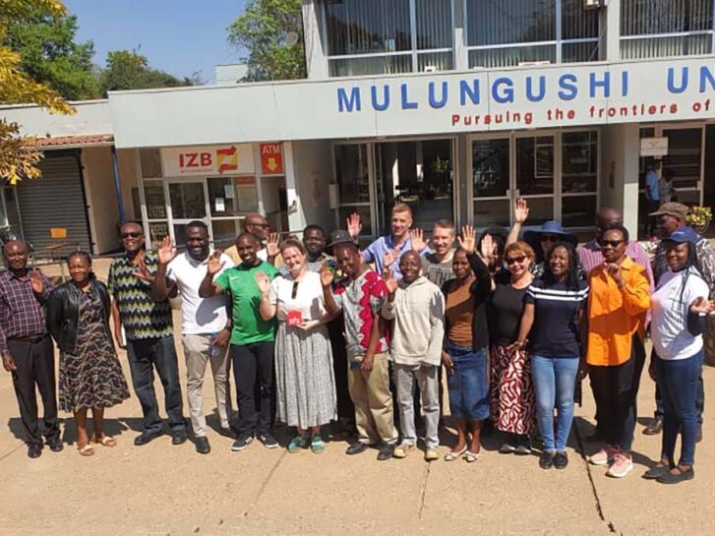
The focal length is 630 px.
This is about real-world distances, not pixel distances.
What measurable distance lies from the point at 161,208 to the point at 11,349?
9.63m

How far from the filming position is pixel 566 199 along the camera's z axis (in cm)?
1463

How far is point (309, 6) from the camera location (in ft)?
45.8

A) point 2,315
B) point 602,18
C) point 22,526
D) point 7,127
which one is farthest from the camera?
point 602,18

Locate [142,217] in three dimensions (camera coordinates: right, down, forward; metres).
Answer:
(-4.91, -1.15, 14.62)

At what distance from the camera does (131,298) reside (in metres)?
4.75

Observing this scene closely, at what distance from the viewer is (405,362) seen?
423 centimetres

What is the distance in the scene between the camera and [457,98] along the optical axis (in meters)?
11.5

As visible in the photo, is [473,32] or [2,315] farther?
[473,32]

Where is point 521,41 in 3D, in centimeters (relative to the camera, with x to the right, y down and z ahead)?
(359, -494, 1358)

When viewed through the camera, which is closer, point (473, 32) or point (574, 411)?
point (574, 411)

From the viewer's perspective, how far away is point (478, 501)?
3.87 m

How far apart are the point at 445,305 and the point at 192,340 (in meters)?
1.91

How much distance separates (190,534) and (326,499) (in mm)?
843

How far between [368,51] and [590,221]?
6.53 metres

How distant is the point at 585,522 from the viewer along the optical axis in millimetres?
3558

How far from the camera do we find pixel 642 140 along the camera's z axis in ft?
40.5

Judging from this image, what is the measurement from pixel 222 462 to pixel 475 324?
212cm

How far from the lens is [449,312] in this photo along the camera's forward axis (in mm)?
4195

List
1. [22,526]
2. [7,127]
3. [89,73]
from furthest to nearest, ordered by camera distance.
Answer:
[89,73]
[7,127]
[22,526]

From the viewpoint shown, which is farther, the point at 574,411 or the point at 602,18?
the point at 602,18

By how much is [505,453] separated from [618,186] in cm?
956

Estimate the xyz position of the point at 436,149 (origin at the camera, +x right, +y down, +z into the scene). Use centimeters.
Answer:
(189, -282, 1493)
